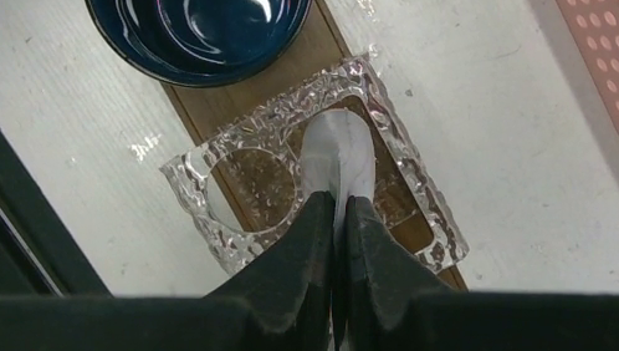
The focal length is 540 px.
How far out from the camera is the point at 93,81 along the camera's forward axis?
0.323 m

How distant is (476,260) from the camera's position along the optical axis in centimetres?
35.6

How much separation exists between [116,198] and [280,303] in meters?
0.282

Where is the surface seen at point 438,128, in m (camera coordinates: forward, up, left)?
(0.337, 0.030, -0.082)

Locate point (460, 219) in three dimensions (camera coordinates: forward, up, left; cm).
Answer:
(35.0, -2.9, -9.9)

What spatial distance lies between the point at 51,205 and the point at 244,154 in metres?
0.171

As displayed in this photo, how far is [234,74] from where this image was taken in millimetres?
213

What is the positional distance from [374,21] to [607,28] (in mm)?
132

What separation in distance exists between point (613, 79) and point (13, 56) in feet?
1.157

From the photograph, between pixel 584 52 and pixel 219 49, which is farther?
pixel 584 52

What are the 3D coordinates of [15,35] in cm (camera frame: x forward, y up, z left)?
(31.6, 8.1, 16.8)

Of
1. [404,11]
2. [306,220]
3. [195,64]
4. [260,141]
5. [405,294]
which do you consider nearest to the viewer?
[405,294]

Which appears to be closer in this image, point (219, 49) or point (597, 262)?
point (219, 49)

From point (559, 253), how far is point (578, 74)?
12.1cm

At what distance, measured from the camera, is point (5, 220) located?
0.339 m

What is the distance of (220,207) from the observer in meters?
0.232

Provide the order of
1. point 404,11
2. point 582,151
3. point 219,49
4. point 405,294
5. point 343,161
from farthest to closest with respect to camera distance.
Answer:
point 582,151
point 404,11
point 219,49
point 343,161
point 405,294

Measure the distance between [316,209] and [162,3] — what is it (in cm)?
19.6

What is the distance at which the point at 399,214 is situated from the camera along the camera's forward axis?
23.4 cm

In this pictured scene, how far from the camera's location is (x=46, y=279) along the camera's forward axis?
34.8 cm

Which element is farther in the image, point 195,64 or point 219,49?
point 219,49

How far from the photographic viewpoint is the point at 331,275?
9.5cm

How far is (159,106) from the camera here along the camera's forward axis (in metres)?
0.327
